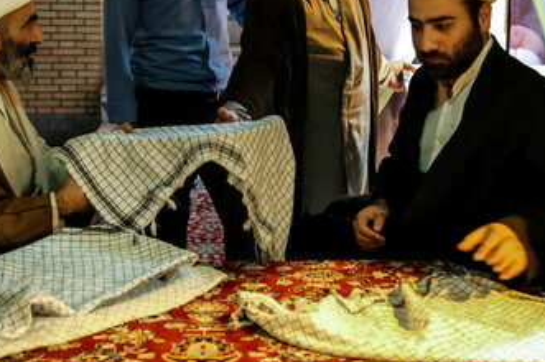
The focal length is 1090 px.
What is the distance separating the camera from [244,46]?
4.88 m

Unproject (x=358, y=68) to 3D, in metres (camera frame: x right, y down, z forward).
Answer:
(0.39, -0.51, 4.98)

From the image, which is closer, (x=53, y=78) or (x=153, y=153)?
(x=153, y=153)

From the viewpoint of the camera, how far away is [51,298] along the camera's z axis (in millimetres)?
3106

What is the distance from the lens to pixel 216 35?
555 centimetres

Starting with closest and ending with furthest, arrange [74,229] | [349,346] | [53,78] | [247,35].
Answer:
[349,346], [74,229], [247,35], [53,78]

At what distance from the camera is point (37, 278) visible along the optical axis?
333cm

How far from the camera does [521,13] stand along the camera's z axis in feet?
18.9

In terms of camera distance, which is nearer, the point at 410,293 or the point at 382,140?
the point at 410,293

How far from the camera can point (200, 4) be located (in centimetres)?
549

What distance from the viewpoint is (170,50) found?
545 cm

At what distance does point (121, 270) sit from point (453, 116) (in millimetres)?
1227

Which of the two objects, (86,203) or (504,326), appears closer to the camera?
(504,326)

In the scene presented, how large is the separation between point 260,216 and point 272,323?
0.71 metres

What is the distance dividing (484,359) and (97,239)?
1.36 meters

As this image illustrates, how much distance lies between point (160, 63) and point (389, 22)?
6.43 ft

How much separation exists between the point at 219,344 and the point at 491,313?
0.80 m

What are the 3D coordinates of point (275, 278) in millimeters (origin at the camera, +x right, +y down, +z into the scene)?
(11, 320, 3597)

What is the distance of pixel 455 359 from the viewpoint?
9.68 feet

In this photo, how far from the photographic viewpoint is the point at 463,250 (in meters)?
3.42

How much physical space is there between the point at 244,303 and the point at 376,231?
2.38ft

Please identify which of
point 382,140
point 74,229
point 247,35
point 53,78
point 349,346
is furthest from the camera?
point 53,78

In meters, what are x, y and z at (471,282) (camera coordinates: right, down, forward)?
(0.61, 0.31, 3.39)
